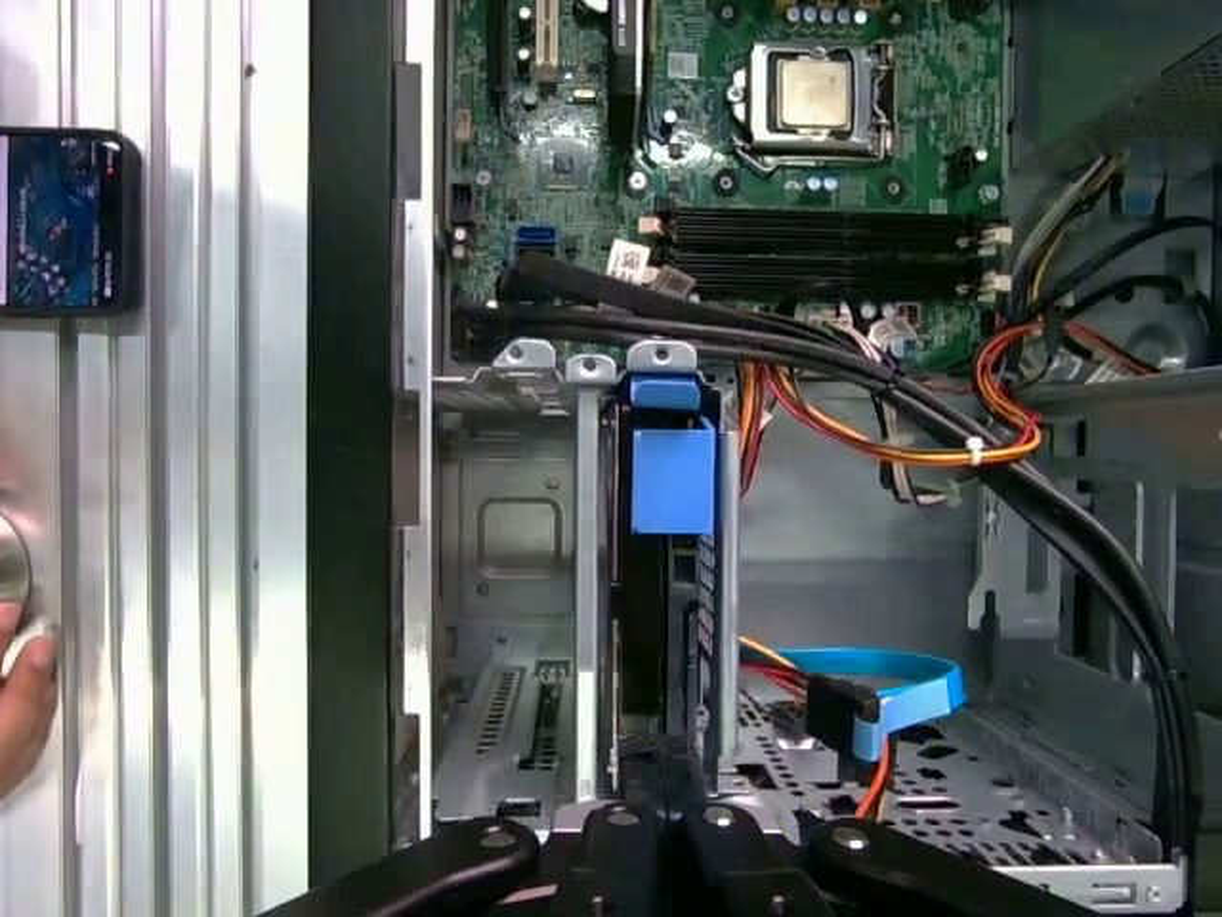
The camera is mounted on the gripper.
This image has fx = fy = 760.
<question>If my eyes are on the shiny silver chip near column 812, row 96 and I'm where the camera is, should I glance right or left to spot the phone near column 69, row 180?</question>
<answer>left</answer>
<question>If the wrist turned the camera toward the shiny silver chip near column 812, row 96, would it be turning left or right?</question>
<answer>right</answer>
